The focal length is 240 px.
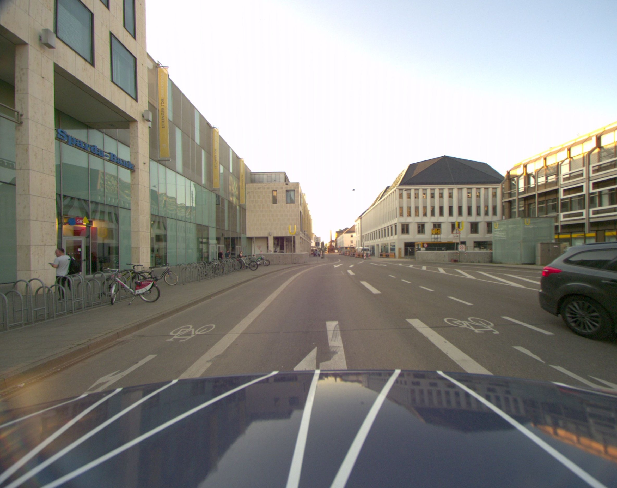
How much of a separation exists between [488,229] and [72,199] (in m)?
54.0

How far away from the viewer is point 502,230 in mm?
21776

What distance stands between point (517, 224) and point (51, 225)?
98.7 ft

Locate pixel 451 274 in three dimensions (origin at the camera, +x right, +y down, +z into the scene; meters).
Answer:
(8.20, 1.73, 13.17)

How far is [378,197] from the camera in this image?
6858 centimetres

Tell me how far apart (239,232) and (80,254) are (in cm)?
3042

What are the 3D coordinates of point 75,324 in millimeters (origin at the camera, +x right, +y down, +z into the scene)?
(-5449, 1902, 5747)

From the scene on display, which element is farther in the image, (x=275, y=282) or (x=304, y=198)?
(x=304, y=198)

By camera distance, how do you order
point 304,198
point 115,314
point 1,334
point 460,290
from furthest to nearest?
point 304,198, point 460,290, point 115,314, point 1,334

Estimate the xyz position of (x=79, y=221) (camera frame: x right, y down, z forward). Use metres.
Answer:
(-12.80, -1.26, 13.89)

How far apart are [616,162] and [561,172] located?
428 inches

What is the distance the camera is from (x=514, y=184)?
32636 mm

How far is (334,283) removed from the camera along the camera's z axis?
11070 mm

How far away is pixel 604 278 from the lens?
3.23 m

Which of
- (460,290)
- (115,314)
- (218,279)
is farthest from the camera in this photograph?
(218,279)

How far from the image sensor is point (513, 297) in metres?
6.86

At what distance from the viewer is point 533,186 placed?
29084mm

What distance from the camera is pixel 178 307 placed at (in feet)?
23.1

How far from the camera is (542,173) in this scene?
2784 cm

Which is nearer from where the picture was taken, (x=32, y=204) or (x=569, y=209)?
(x=32, y=204)

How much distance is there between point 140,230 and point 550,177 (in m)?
44.6

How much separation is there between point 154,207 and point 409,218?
127 ft

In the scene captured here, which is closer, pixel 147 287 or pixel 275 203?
pixel 147 287
